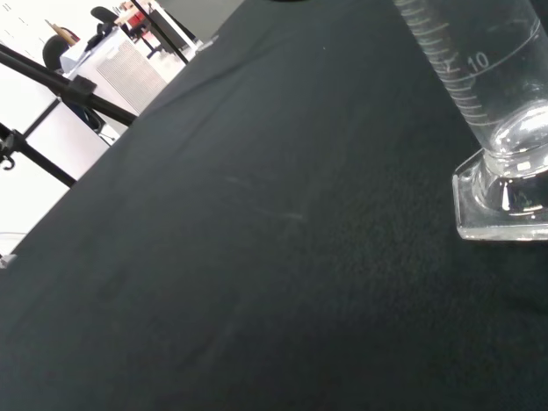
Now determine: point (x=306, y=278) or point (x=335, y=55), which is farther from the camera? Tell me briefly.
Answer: For point (x=306, y=278) versus point (x=335, y=55), the deeper object is point (x=335, y=55).
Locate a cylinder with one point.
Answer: (x=507, y=193)
